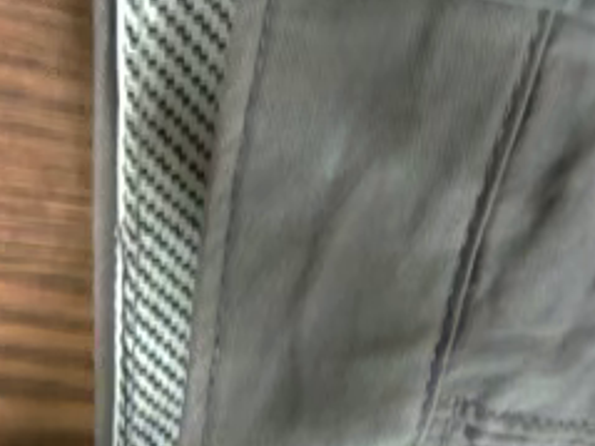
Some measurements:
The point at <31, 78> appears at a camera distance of 8.7 centimetres.
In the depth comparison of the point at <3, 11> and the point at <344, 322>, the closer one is the point at <3, 11>.
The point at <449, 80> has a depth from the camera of 9.9 centimetres.
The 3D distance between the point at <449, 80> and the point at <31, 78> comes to 4.7 centimetres.
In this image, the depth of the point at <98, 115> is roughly 9.0 centimetres.
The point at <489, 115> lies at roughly 10.2 centimetres from the camera.
